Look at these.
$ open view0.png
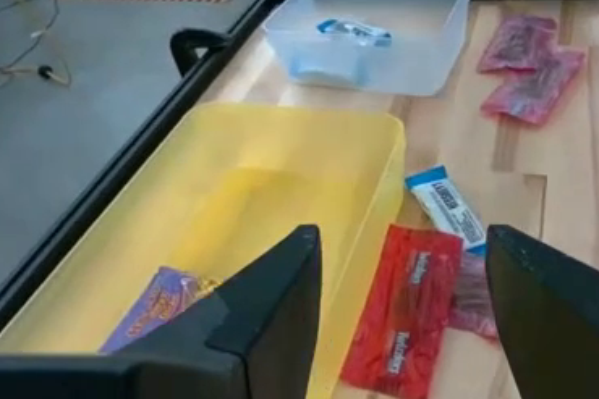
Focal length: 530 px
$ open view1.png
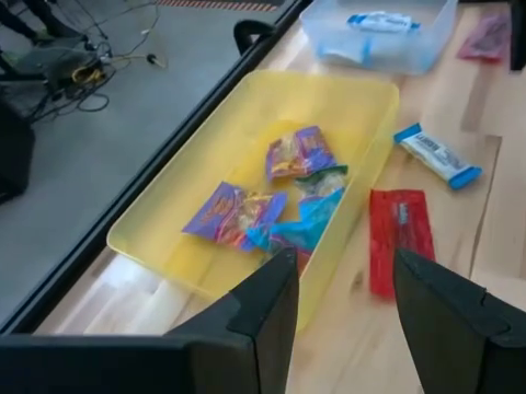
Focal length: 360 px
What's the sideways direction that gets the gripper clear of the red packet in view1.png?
left
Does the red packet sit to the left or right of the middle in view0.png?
right
